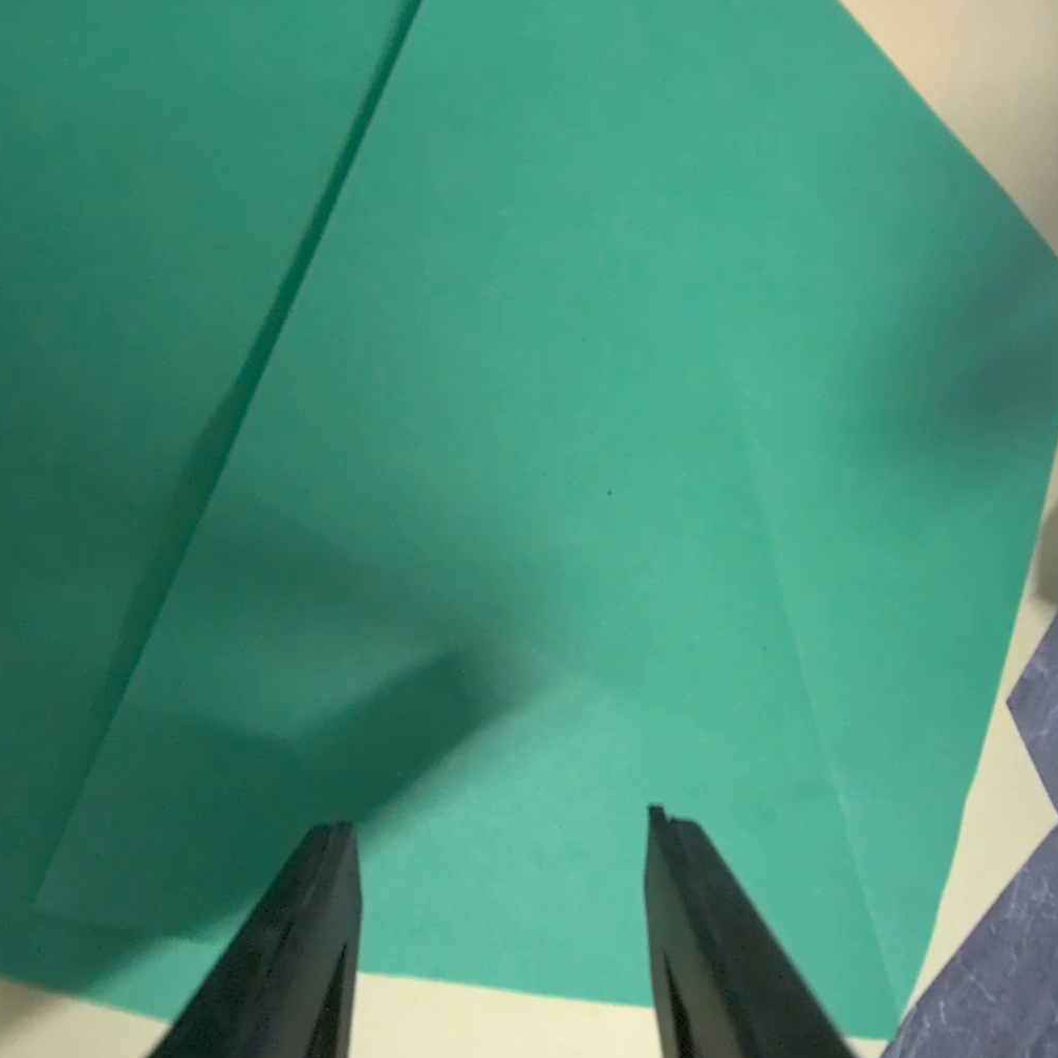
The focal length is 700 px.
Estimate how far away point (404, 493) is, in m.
0.11
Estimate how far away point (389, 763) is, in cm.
11.4
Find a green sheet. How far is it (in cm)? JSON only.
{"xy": [610, 547], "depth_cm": 13.0}
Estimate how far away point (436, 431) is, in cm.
11.5
